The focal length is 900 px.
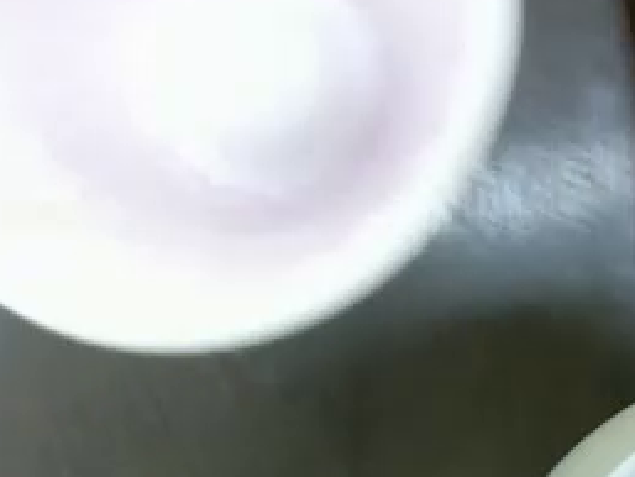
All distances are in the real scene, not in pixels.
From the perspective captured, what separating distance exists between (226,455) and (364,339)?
5.0 cm

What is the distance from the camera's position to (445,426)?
0.245 meters

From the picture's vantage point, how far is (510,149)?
237 millimetres

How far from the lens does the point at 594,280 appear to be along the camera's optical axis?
24.0 centimetres

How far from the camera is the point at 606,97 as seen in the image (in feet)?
0.774

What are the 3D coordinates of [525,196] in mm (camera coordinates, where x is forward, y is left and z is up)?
(238, -56, 12)

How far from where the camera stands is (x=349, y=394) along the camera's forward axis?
24.4 cm

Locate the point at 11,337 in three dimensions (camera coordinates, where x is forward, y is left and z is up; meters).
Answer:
(0.240, 0.086, -0.026)

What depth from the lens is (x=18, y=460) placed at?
9.43 inches

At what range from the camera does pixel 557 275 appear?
24.0cm

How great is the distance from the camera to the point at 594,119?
236mm

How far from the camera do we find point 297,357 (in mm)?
243

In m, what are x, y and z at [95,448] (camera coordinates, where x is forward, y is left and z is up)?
(0.241, 0.063, -0.057)
